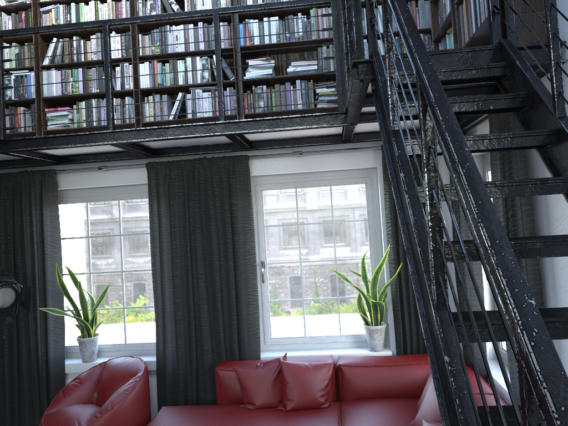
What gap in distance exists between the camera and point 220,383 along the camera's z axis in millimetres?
3986

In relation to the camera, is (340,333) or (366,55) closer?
(366,55)

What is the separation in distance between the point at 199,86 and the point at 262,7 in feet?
3.44

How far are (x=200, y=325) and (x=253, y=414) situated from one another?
3.16ft

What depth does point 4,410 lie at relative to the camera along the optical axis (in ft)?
14.6

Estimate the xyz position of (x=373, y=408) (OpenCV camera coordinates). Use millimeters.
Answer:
(645, 1560, 3561)

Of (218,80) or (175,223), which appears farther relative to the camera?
(175,223)

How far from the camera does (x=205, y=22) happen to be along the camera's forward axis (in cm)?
433

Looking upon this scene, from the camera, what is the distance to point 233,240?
434cm

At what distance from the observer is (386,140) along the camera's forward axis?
2.00 metres

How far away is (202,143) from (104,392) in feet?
7.19

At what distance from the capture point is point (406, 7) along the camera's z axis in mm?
1436

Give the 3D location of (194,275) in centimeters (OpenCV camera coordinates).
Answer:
(-79, 73, 436)

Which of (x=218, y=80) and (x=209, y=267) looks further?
(x=209, y=267)

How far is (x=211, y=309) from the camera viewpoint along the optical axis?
4334 millimetres

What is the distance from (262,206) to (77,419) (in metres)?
2.23

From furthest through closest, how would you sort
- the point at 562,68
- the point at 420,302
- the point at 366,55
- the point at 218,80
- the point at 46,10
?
the point at 46,10, the point at 366,55, the point at 218,80, the point at 562,68, the point at 420,302

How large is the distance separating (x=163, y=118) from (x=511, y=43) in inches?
116

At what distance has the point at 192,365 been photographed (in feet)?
14.0

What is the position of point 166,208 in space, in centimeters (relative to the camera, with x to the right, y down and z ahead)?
(-105, 14, 439)

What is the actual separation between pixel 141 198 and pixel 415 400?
2.94 m

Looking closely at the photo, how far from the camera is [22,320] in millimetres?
4441

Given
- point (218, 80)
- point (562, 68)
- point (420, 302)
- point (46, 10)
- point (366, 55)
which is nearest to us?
point (420, 302)
